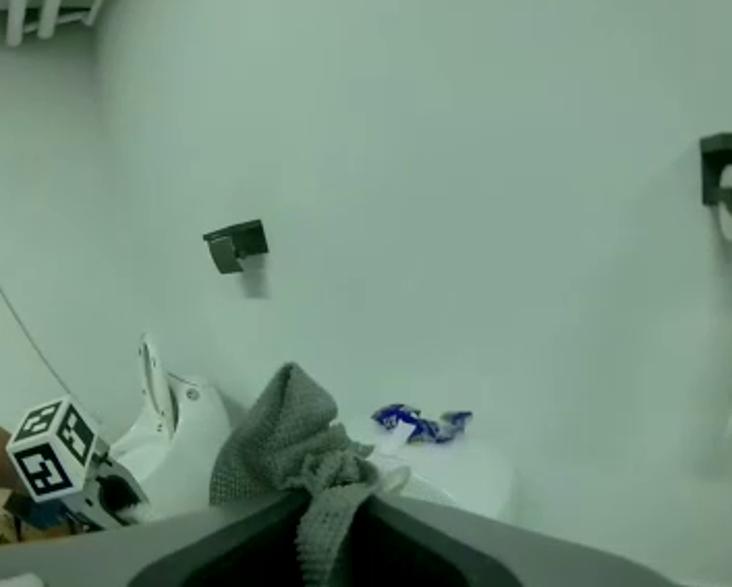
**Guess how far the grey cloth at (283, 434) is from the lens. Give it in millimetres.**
105

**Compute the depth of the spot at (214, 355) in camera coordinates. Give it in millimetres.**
1268

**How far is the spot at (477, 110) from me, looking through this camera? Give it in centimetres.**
50.1

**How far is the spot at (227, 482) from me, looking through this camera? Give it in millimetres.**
97

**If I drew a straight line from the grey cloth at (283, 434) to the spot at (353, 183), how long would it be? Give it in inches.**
25.2

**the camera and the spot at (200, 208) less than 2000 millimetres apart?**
Yes

